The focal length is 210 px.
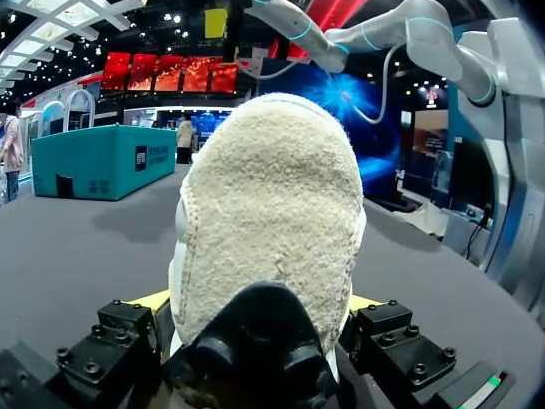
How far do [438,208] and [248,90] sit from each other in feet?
18.848

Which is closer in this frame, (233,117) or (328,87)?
(233,117)

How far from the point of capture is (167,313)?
76 millimetres

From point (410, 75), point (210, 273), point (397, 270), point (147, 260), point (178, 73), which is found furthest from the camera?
point (178, 73)

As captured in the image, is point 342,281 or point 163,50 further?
point 163,50

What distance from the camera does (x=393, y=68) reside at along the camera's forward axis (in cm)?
446.1

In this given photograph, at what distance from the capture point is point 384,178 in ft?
8.896

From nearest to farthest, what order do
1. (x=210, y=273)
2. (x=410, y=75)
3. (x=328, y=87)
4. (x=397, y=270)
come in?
1. (x=210, y=273)
2. (x=397, y=270)
3. (x=328, y=87)
4. (x=410, y=75)

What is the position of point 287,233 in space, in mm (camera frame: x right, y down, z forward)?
(5, 9, 65)

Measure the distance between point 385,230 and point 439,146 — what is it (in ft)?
18.055

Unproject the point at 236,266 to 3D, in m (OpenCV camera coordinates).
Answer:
(-0.011, 0.019, 0.062)

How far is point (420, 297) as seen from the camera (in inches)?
6.09

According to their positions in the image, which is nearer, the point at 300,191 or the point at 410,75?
the point at 300,191

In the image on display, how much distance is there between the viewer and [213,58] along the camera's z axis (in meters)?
5.016

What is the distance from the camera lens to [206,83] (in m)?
5.254

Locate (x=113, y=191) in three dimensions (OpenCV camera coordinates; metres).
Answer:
(-0.288, -0.029, 0.305)

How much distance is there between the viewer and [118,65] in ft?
13.053

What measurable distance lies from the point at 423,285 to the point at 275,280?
0.684 ft

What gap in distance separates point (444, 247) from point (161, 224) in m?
0.463

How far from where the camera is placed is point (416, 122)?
14.237 feet

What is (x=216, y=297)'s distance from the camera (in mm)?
59

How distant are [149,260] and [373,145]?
2.875 m

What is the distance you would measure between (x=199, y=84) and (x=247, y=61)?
1.534 m
